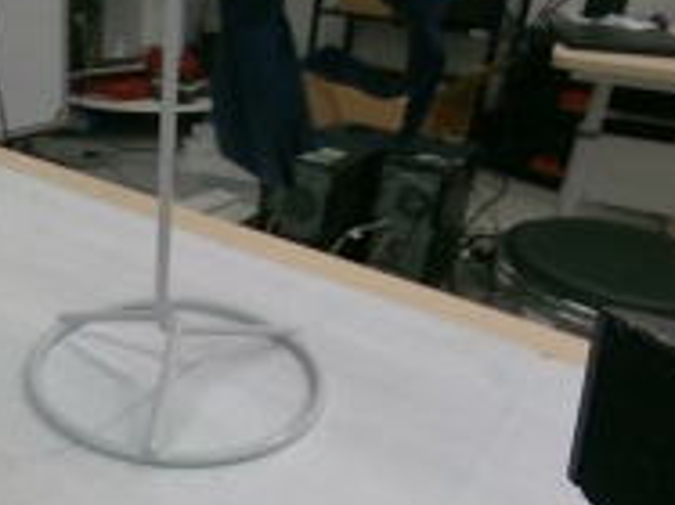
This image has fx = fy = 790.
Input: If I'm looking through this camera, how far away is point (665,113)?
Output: roughly 2.49 m
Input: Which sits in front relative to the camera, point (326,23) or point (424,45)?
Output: point (424,45)
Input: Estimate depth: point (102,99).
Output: roughly 2.89 m
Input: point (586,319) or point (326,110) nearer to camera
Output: point (586,319)
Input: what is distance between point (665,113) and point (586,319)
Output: roughly 1.60 m
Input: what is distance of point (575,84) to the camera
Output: roughly 2.75 m
